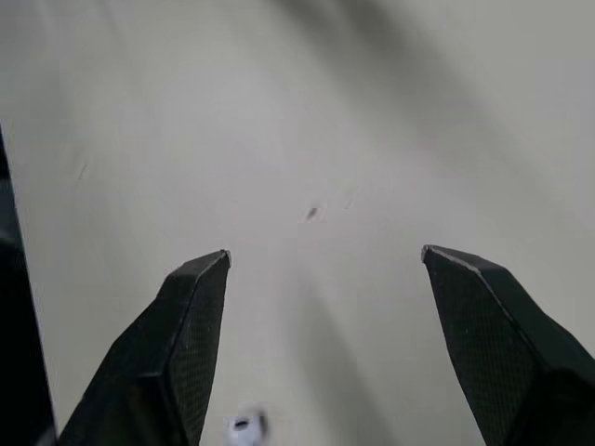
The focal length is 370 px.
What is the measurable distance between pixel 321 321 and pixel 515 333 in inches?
4.47

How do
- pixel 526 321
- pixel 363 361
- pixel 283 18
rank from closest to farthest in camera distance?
pixel 526 321
pixel 363 361
pixel 283 18

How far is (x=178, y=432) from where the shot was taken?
0.206ft

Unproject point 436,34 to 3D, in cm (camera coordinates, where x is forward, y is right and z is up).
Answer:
(22.3, 8.4, 11.8)

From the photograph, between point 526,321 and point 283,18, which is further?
point 283,18

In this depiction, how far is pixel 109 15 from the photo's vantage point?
272mm

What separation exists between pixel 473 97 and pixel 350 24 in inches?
3.67

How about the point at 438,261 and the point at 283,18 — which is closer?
the point at 438,261

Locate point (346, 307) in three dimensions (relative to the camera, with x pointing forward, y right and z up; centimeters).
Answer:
(16.9, 2.1, -3.8)

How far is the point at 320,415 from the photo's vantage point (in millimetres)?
159

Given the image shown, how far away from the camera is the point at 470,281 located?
0.077m

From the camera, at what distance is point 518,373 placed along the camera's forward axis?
62mm

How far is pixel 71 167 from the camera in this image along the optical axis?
238 mm

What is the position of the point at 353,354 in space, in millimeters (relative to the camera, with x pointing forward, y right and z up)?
(162, 24, -58)

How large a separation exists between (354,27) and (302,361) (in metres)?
0.207

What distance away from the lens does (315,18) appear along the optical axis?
244 millimetres

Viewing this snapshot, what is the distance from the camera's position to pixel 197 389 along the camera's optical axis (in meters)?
0.071

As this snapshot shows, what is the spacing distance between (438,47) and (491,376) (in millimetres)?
211

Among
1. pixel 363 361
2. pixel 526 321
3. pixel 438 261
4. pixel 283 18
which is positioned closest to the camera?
pixel 526 321

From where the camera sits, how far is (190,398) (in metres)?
0.067

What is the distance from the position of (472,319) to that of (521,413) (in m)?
0.019

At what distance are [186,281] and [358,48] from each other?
0.208m
